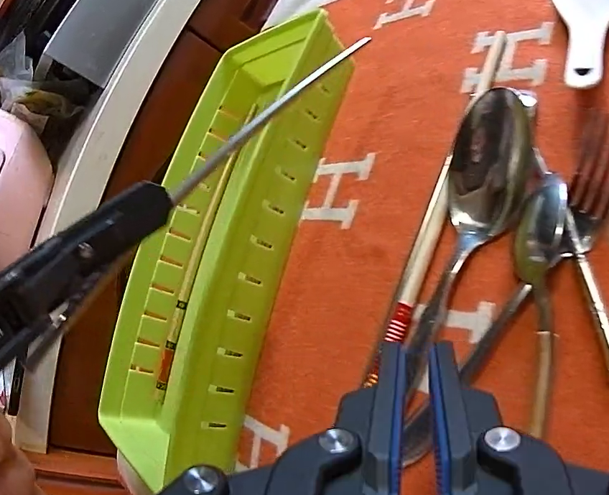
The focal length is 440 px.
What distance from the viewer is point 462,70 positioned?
0.680ft

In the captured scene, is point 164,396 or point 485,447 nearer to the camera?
point 485,447

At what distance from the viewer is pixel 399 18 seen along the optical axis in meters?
0.263

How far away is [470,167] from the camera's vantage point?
0.165m

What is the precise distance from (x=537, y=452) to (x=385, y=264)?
0.138m

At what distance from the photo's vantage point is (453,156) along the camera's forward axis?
0.573 ft

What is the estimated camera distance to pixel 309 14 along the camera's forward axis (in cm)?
25.4

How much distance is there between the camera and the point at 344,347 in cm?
20.2

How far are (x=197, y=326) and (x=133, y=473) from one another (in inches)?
8.02

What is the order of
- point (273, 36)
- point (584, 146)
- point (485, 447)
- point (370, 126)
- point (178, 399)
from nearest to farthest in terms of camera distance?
point (485, 447), point (584, 146), point (178, 399), point (370, 126), point (273, 36)

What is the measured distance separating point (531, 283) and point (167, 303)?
0.251m

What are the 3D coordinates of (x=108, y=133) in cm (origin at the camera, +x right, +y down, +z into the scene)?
(-20.0, -10.8, 39.5)

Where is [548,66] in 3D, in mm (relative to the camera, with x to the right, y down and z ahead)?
(110, -87, 171)

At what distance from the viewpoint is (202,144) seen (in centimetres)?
32.4

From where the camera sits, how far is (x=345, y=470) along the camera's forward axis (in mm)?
75

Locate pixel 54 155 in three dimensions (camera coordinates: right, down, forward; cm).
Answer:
(-34.9, -11.7, 52.0)

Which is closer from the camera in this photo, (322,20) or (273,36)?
(322,20)

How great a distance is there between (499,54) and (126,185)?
374 millimetres

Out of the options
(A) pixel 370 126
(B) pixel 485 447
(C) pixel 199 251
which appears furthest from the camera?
(C) pixel 199 251

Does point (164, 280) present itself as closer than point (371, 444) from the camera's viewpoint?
No

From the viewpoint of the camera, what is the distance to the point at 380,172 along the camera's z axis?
0.224m

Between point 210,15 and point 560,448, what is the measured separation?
0.541 meters

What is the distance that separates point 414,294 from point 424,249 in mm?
20
